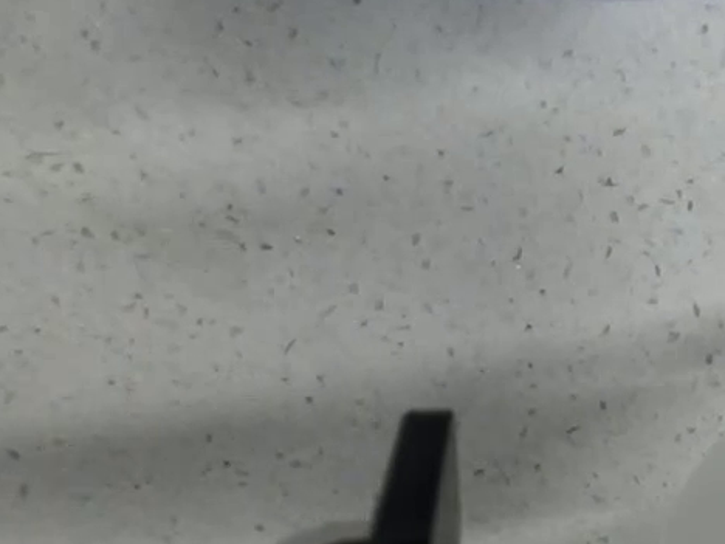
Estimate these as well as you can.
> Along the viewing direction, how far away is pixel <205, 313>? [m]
0.31 meters
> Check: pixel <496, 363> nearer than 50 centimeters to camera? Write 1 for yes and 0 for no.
1
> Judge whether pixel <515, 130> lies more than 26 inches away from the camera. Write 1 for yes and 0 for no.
0
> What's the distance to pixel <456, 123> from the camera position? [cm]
29 centimeters
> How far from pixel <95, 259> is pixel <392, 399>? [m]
0.08 meters
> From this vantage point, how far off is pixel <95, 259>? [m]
0.30 meters
